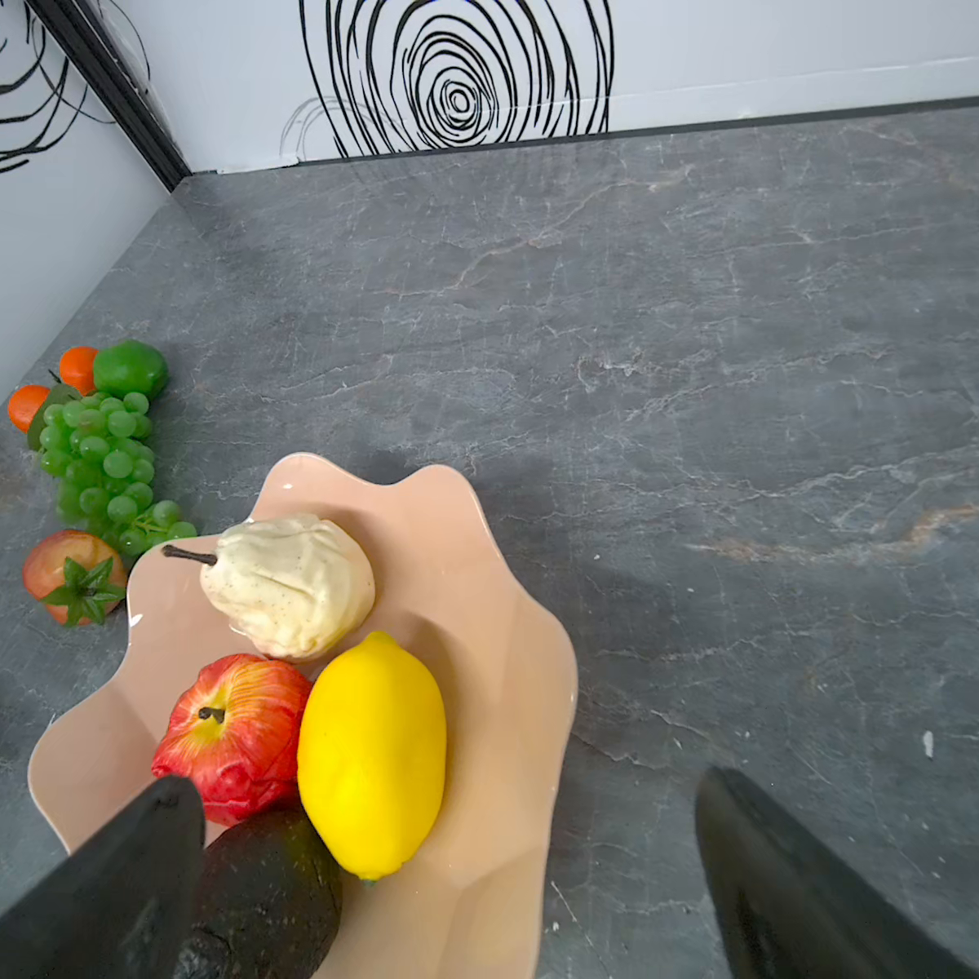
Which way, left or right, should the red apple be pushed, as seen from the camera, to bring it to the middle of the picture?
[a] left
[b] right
b

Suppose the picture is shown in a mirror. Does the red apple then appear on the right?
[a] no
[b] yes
b

